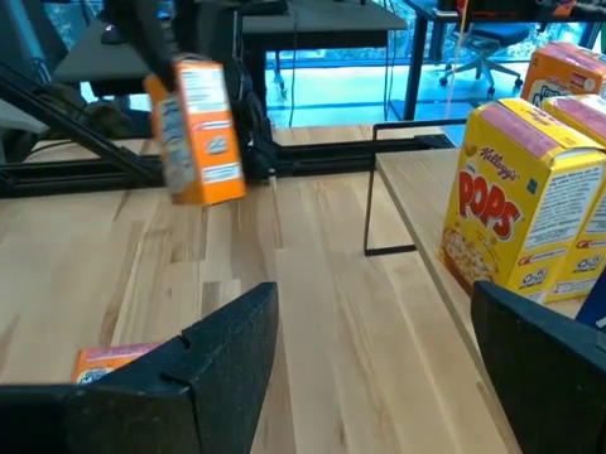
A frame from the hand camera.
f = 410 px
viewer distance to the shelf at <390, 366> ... 40.5 centimetres
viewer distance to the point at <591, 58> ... 31.0 centimetres
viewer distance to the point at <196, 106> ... 35.5 centimetres
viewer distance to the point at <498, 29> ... 278.0 centimetres
